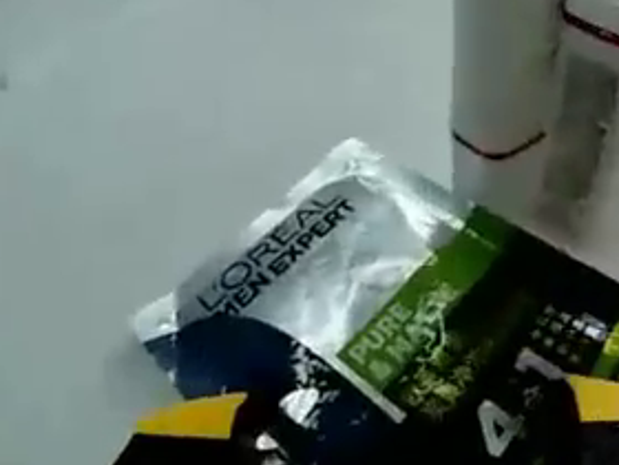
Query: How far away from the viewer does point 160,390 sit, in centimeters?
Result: That's 14.5cm.
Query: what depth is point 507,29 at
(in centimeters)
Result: Looks like 10.7cm.
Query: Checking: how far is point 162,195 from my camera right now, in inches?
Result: The depth is 8.1in.
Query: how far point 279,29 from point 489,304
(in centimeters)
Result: Roughly 23.6cm in a straight line.
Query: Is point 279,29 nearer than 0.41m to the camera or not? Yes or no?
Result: yes
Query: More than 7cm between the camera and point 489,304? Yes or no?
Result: yes
